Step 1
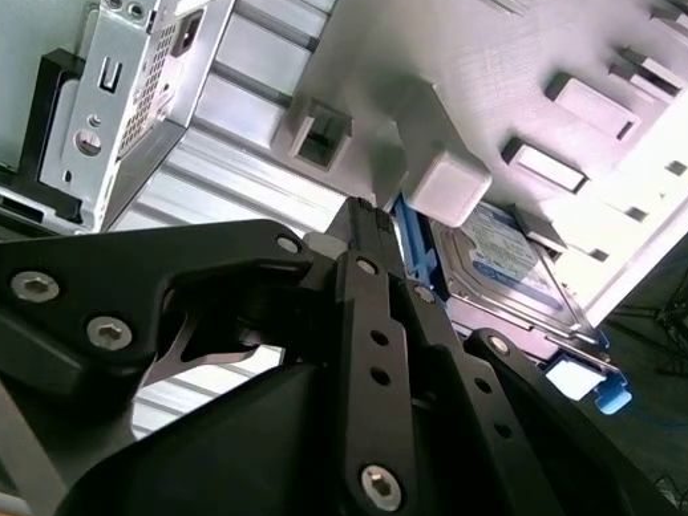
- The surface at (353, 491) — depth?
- 0.062 meters
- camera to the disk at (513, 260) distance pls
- 0.302 meters
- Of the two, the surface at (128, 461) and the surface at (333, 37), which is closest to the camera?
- the surface at (128, 461)
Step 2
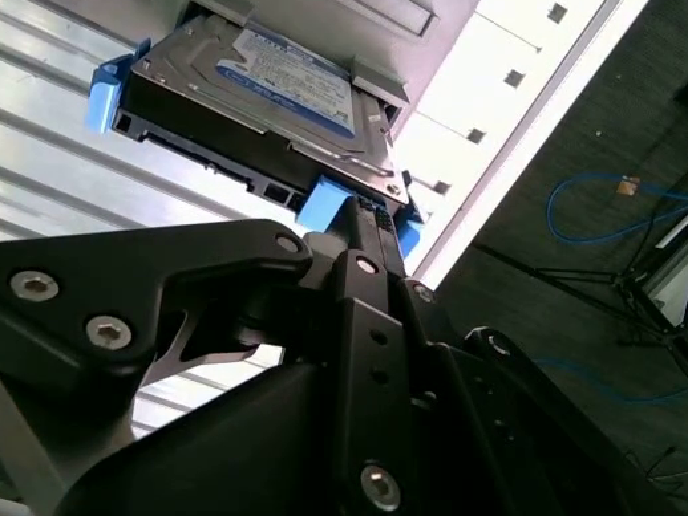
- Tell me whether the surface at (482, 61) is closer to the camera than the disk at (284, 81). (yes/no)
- no
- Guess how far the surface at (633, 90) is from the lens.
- 1.152 meters
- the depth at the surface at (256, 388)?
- 0.080 meters
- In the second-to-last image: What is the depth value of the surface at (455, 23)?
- 0.316 meters
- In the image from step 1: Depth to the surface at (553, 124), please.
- 0.347 meters
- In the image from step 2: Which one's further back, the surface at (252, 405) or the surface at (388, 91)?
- the surface at (388, 91)
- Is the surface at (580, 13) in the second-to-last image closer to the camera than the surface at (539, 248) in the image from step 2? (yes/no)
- yes
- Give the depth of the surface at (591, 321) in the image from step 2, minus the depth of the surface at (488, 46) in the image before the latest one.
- 1.149 meters
